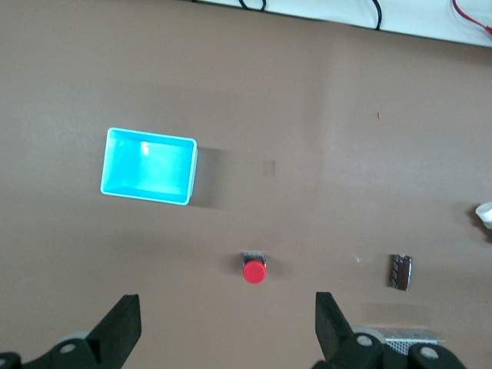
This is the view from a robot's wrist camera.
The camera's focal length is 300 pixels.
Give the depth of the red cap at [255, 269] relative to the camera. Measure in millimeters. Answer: 492 millimeters.
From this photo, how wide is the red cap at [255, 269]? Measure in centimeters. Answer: 3.8 centimeters.
